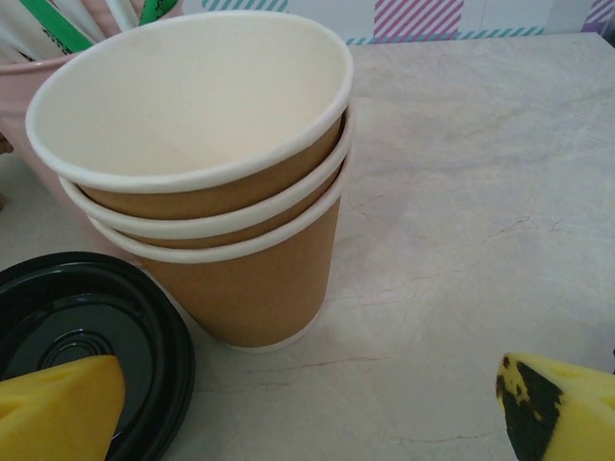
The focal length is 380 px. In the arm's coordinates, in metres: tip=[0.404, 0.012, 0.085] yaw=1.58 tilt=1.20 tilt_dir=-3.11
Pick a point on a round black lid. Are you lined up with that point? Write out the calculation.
Round black lid: at (87, 336)
Where the gripper would land, going straight down: (318, 447)
Gap right in the picture: about -0.091 m
Gap up in the picture: about 0.034 m
Picture right, in the arm's axes = (cos(yaw), sin(yaw)) = (cos(1.58), sin(1.58)) = (-0.009, 1.000)
Picture up, in the arm's axes = (-sin(yaw), cos(yaw)) = (-1.000, -0.009)
Move = gap right * picture right + gap up * picture up = -0.091 * (-0.009, 1.000) + 0.034 * (-1.000, -0.009) = (-0.033, -0.091) m
Goal = tip + move = (0.404, 0.012) + (-0.033, -0.091) = (0.371, -0.079) m
Length of the move = sqrt((-0.033)^2 + (-0.091)^2) = 0.097 m
Lined up (within 0.02 m)? 0.097 >= 0.02, so no
